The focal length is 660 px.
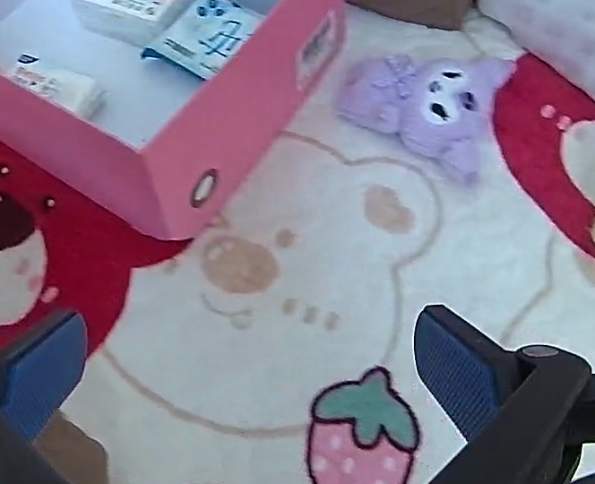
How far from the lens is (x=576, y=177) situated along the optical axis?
1.404 feet

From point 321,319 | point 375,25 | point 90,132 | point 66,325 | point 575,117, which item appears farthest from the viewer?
point 375,25

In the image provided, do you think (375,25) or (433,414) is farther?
(375,25)

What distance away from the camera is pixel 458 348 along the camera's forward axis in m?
0.12

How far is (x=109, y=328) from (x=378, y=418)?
166 millimetres

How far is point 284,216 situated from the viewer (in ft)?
1.39

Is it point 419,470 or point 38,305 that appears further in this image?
point 38,305

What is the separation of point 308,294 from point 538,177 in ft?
0.57

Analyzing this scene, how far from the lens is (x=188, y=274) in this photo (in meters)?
0.41

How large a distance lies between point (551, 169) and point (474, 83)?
0.08 metres

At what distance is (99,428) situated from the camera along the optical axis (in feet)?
1.16

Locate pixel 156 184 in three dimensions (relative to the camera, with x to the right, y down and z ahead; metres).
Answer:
(-0.073, -0.030, 0.342)

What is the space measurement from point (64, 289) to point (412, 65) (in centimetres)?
27.3

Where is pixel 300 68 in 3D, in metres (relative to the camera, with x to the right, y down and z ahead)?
(0.003, -0.113, 0.428)

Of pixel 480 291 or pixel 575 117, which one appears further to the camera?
pixel 575 117

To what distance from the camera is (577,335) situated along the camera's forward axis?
1.231 feet

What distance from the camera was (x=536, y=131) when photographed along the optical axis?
0.45 m

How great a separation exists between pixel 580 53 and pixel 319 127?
7.72 inches

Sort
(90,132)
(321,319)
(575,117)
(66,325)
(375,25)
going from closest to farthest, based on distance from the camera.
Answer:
(66,325) < (90,132) < (321,319) < (575,117) < (375,25)

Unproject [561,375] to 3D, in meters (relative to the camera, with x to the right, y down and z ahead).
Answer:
(0.038, 0.020, 0.090)

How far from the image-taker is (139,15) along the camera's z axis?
1.536ft

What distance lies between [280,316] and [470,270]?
11.8 cm

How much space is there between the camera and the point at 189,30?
0.47 metres
